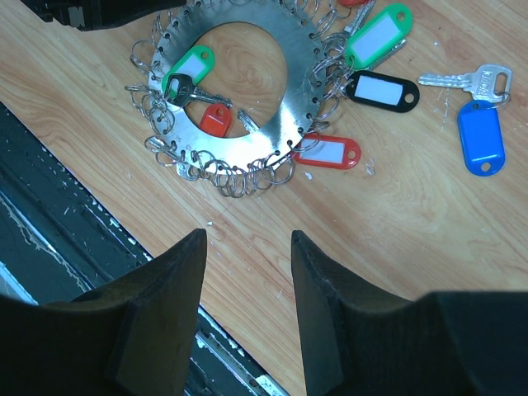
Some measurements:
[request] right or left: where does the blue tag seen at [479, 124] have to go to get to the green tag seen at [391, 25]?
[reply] left
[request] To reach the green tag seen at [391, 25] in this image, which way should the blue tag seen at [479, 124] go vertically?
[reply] up
